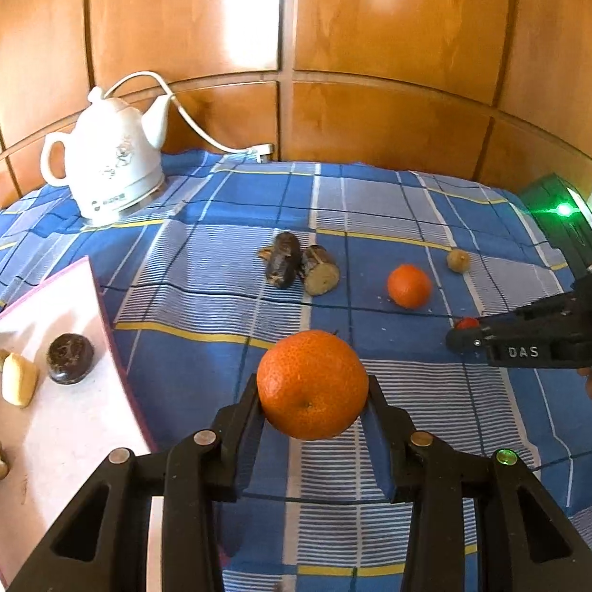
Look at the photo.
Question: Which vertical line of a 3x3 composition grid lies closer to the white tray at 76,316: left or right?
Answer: Left.

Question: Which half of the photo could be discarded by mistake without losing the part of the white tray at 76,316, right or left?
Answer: Right.

